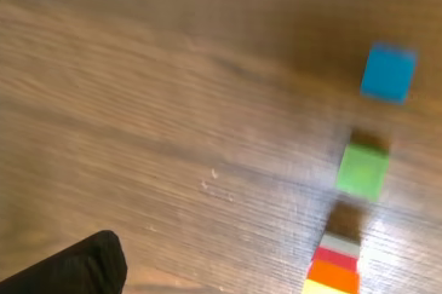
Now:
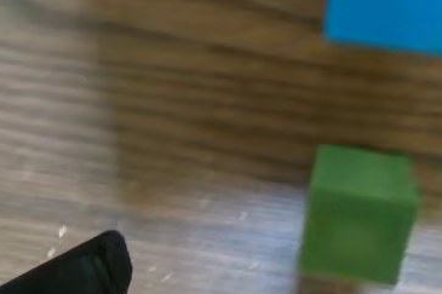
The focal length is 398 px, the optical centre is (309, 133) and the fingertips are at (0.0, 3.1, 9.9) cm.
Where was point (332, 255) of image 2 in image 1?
[351, 178]
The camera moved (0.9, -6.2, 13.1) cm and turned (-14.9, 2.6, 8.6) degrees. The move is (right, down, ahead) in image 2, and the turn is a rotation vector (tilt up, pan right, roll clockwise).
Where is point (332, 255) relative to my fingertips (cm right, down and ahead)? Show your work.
Same point in image 1: (351, 178)
Lens distortion: small
With the camera's turn undone = (351, 178) rotated by (14.9, -2.6, -8.6) degrees = (331, 69)
Parallax in y = 69 − 255 = -186 px
Pixels from centre = 69 − 133 = -64 px
Depth = (focal length × move down − pixels from centre × move ahead) / parallax = (398 × (-6.2) − (-64) × 13.1) / (-186) = (-2467.6 − (-838.4)) / (-186) = -1629.2 / (-186) = 8.8 cm
Right of the camera = (x − centre x) × depth / focal length = (332 − 309) × 8.8 / 398 = 0.5 cm
Down from the camera = (y − centre y) × depth / focal length = (255 − 133) × 8.8 / 398 = 2.7 cm
From the fingertips = (right, down, depth) − fingertips = (0.5, 2.7, 8.8) − (0.0, 3.1, 9.9) = (0.5, -0.4, -1.1) cm
Is that point where the fingertips would close? yes
